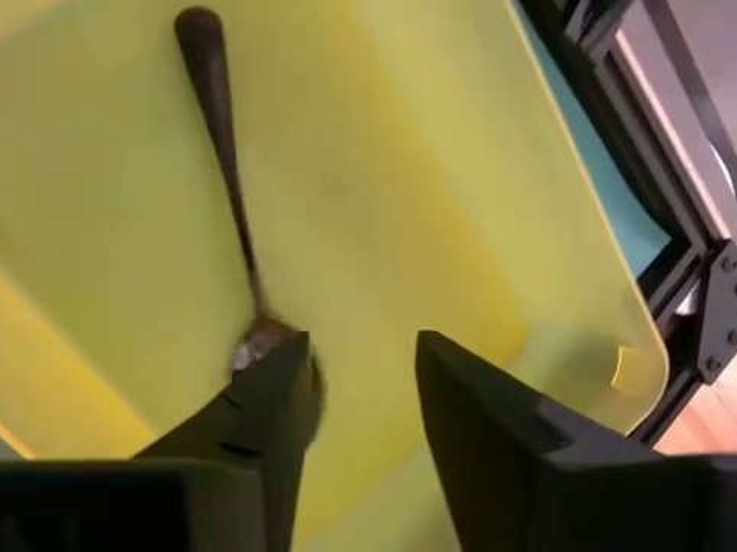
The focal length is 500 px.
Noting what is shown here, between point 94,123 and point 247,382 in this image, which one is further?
point 94,123

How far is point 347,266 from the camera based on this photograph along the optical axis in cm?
21.5

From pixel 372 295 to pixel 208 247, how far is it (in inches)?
2.91

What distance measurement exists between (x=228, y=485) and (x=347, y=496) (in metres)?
0.207

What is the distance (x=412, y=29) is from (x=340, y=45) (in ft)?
0.096

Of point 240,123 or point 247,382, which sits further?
point 240,123

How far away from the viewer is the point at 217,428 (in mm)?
63

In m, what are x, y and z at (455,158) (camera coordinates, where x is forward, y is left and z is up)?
(0.219, -0.037, 0.051)

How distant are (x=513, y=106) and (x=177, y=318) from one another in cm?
14.7

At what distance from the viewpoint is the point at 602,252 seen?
19.5cm

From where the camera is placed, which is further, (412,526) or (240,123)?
(412,526)

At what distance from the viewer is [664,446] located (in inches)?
12.14

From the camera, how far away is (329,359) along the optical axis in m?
0.218

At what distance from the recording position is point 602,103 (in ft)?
0.796

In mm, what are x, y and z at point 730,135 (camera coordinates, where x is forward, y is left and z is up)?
(1620, -1112, 434)

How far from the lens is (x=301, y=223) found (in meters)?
0.204

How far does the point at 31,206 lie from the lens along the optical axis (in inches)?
6.45

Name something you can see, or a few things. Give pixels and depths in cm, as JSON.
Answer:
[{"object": "dark-handled spoon", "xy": [229, 169], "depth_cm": 18.8}]
